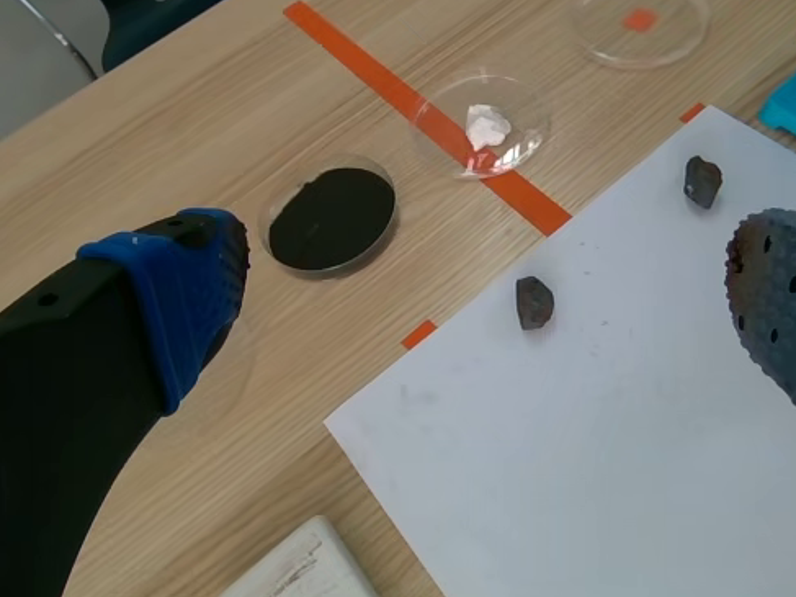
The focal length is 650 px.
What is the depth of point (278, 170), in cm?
44.6
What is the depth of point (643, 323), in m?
0.331
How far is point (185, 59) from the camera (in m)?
0.542
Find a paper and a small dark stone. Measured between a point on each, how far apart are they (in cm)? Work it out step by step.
Paper: at (605, 463), depth ≈ 29.7 cm
Small dark stone: at (535, 301), depth ≈ 33.2 cm
Difference in the image plane ≈ 7.7 cm
Depth difference = 33.2 − 29.7 = 3.5 cm
Straight-line distance = √(difference in the image plane² + depth difference²) = √(7.7² + 3.5²) = 8.5 cm
